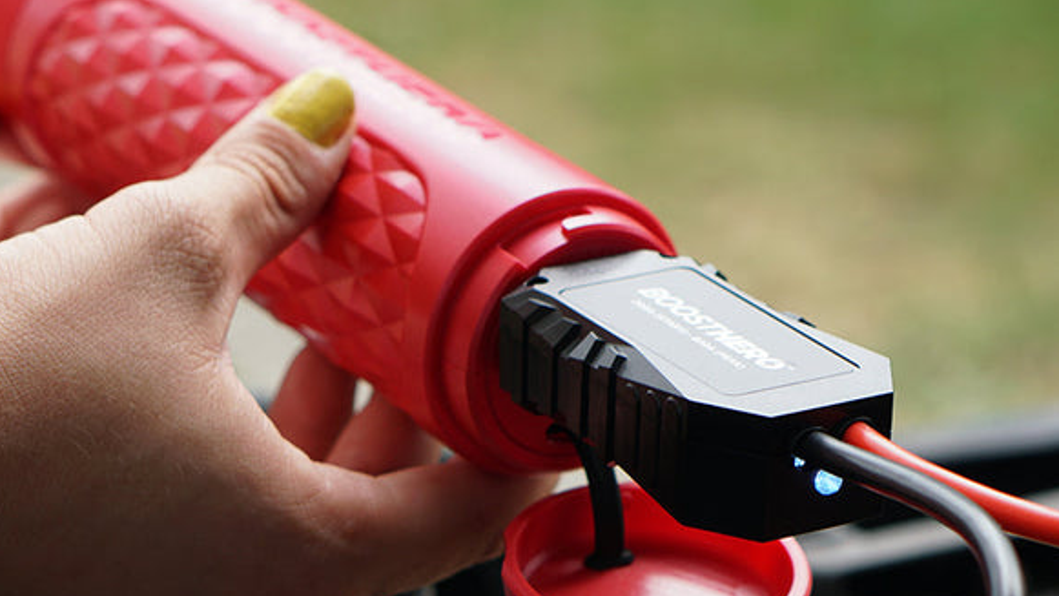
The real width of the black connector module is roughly 35 mm.
